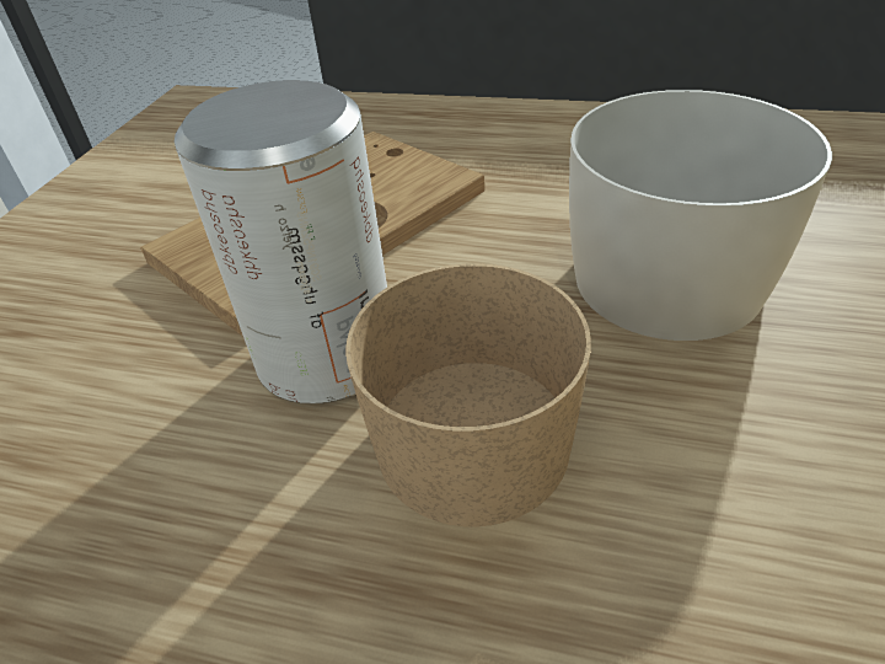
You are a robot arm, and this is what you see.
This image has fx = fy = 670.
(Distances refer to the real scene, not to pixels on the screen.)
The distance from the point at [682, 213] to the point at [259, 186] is 16 cm.
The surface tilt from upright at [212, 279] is 90°.
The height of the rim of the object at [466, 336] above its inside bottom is 5 cm.
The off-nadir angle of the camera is 48°.
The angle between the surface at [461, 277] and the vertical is 2°.
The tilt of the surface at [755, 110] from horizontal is 89°.
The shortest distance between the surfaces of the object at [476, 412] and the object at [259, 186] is 1 cm.
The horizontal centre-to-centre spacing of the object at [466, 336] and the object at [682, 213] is 14 cm.
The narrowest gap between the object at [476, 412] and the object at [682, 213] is 5 cm.
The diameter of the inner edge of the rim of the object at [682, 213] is 10 cm.
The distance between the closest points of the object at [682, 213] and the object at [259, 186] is 9 cm.
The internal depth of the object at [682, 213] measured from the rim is 8 cm.
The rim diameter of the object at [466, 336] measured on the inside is 8 cm.
